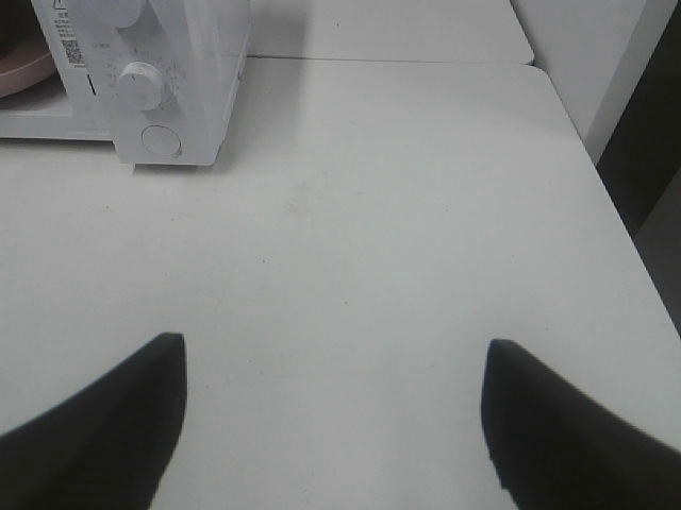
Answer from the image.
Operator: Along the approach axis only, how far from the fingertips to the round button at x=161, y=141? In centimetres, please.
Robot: 40.6
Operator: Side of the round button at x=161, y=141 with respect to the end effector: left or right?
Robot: left
